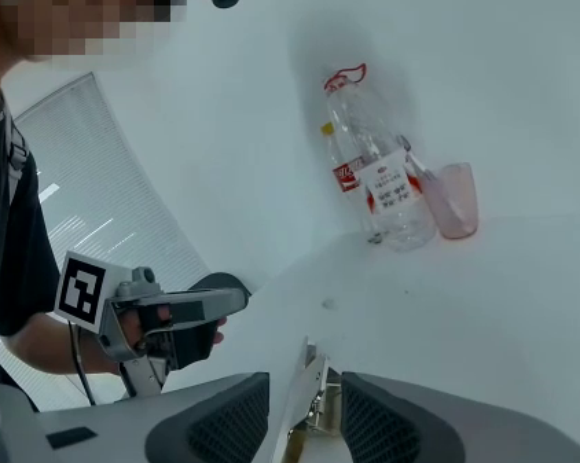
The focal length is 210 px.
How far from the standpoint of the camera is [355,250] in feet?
1.379

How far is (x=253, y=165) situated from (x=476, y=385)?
0.698 meters

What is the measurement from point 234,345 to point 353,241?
339mm

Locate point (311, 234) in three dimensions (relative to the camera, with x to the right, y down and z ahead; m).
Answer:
(0.064, 0.007, 0.628)

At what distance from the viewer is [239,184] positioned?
776 mm

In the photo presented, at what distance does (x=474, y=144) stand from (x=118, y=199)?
1453 millimetres

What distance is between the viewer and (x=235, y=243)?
1.051 metres

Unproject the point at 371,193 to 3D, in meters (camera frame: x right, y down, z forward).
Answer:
(0.120, -0.060, 0.298)

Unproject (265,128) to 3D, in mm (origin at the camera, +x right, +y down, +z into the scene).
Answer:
(-64, -271, 536)

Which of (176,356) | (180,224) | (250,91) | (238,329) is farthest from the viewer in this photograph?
(180,224)

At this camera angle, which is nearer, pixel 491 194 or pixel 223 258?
pixel 491 194

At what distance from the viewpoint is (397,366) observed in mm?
141

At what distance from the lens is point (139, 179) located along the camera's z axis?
3.527 feet

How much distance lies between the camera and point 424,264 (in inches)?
9.84

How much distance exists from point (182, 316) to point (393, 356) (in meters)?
0.201

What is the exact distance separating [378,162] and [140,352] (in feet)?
1.174

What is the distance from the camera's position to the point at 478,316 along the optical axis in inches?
5.22

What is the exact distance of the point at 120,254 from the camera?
100.9 cm

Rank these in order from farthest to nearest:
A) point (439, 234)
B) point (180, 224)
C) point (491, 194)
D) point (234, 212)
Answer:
1. point (180, 224)
2. point (234, 212)
3. point (439, 234)
4. point (491, 194)

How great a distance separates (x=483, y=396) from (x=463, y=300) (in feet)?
0.337

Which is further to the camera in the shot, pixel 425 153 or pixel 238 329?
pixel 238 329

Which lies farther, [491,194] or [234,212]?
[234,212]

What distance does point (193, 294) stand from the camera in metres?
0.185
